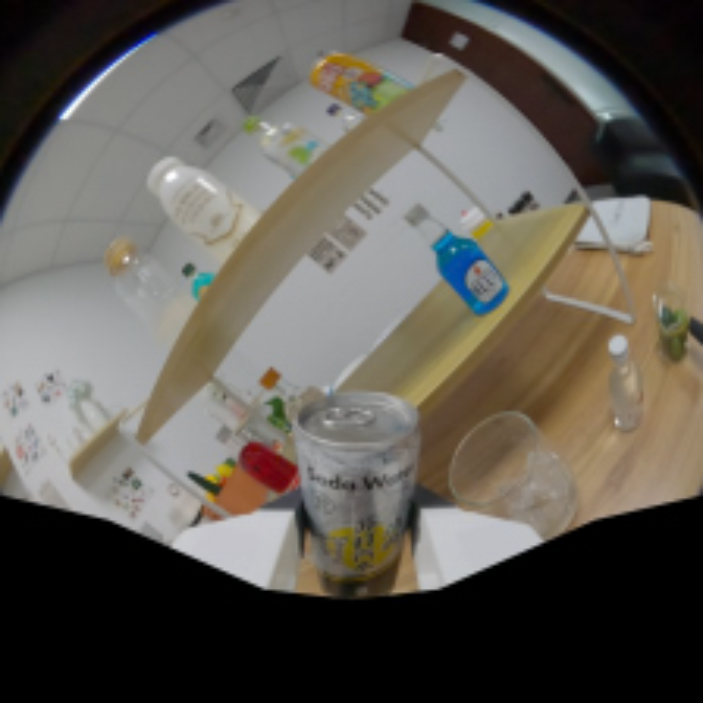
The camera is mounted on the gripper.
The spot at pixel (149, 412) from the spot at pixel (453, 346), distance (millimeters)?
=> 272
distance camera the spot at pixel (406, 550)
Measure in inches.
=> 10.6
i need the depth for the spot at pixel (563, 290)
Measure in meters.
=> 0.338
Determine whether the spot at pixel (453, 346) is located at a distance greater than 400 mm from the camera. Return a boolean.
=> False
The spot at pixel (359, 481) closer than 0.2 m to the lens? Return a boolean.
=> True
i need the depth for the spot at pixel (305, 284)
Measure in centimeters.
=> 195.7
